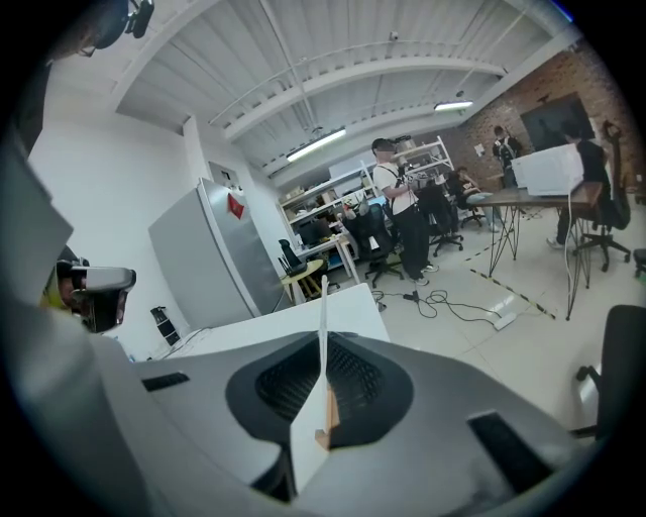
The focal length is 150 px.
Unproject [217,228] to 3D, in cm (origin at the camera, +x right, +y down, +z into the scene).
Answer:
(-51.8, -13.0, 64.1)

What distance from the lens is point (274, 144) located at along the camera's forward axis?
7.807 ft

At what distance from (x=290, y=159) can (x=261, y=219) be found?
1.281 metres

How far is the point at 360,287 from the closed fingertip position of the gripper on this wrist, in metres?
0.456

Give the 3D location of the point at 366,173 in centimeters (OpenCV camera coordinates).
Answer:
(78.3, -156.3, 264.0)

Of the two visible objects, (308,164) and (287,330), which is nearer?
(287,330)

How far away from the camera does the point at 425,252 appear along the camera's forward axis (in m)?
1.587

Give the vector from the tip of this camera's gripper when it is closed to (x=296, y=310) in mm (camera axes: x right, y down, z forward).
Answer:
(-107, 161, 466)

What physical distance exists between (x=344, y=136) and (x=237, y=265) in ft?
11.212

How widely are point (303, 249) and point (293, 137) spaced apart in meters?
2.159

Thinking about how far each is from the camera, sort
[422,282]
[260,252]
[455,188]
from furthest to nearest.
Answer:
[455,188], [422,282], [260,252]

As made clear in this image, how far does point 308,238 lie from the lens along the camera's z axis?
2.871 metres

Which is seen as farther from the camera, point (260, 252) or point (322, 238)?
point (322, 238)

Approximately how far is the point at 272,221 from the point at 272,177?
1.638 m

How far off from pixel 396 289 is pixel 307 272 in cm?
107.7

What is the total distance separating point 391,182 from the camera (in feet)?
4.591

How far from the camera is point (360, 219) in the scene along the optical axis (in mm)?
1702

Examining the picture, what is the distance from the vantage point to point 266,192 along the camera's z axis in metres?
2.803

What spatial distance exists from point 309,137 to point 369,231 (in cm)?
237.4

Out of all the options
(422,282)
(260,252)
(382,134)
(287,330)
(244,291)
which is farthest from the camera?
(382,134)

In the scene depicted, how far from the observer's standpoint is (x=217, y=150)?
1.341m

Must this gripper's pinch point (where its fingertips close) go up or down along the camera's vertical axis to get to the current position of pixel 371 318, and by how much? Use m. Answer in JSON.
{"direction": "down", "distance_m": 0.113}

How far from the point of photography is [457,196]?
2259 millimetres

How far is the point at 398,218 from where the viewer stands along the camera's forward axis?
150.3cm

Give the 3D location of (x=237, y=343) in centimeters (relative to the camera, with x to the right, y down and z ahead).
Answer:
(-33.7, 33.9, 49.4)

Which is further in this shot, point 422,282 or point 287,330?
point 422,282

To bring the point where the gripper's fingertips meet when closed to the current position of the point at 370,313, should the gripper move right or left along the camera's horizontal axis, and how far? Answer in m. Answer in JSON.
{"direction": "right", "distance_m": 0.132}
